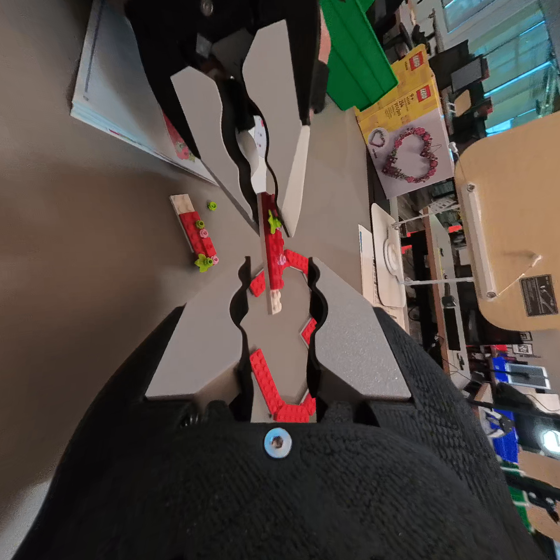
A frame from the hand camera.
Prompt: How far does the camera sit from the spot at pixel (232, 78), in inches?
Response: 5.5 in.

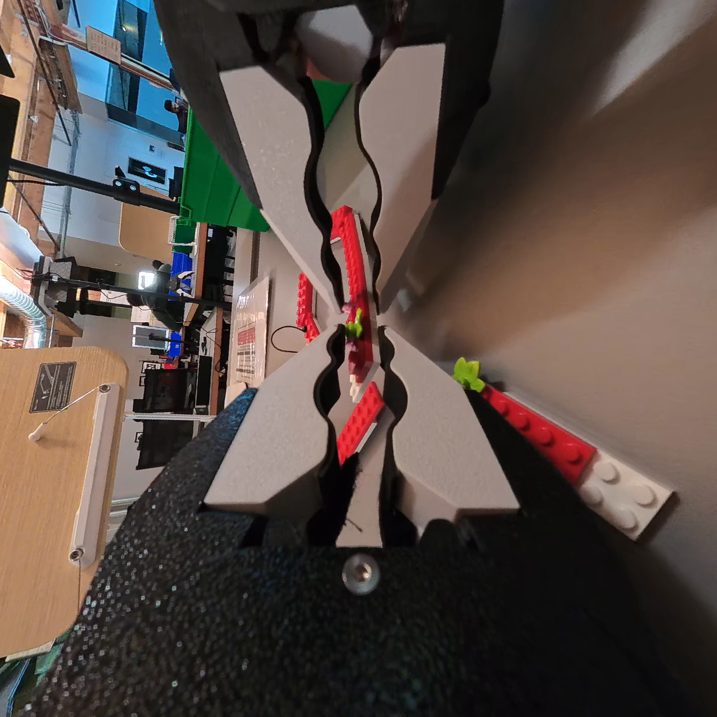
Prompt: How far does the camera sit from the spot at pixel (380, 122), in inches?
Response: 3.9 in.

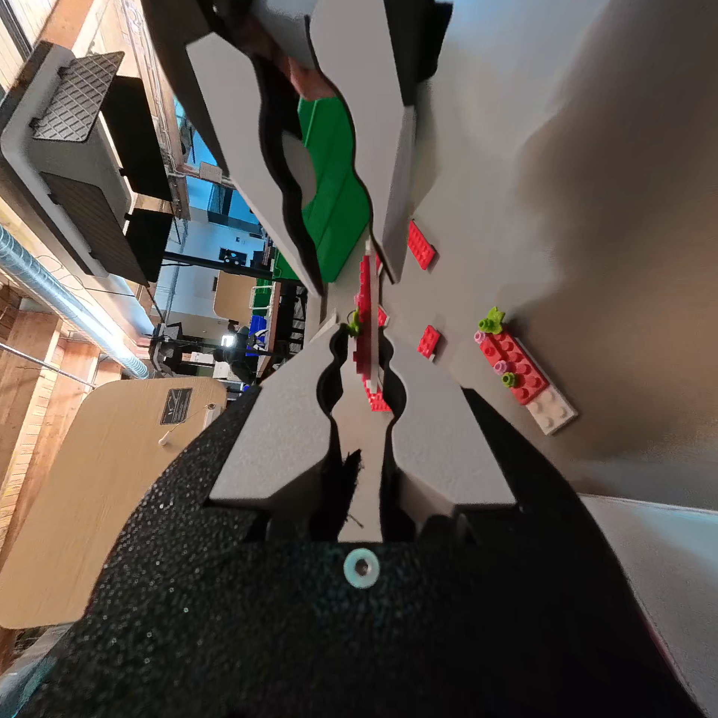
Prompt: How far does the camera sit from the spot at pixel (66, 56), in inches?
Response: 16.0 in.

